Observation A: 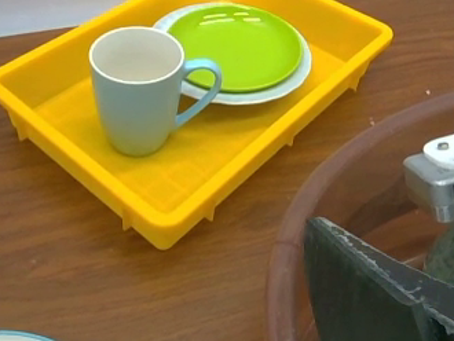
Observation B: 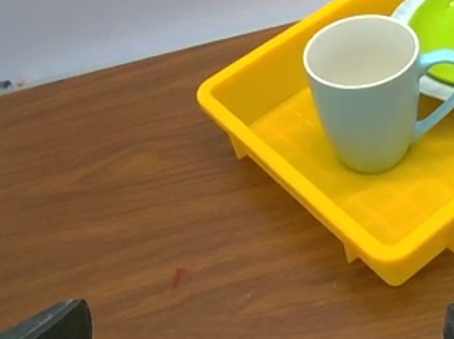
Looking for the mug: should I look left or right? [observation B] right
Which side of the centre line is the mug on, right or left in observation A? left
